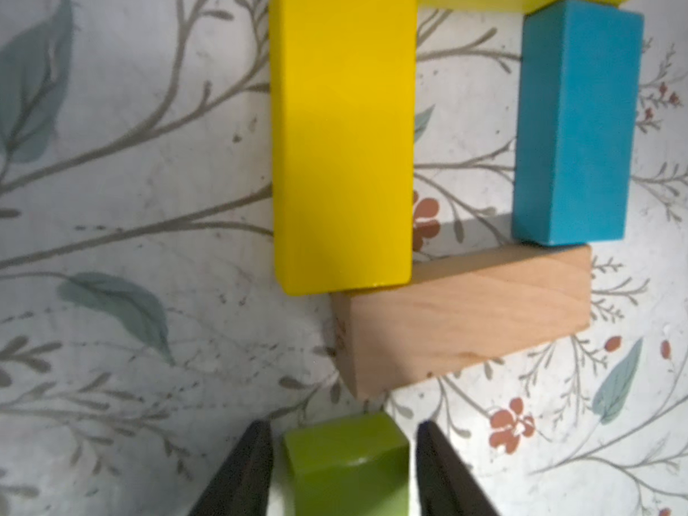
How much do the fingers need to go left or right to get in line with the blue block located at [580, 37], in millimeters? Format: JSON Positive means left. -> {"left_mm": -62}
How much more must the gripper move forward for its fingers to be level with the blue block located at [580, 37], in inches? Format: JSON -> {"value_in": 1.8}
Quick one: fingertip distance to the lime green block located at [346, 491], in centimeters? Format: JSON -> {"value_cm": 1.0}
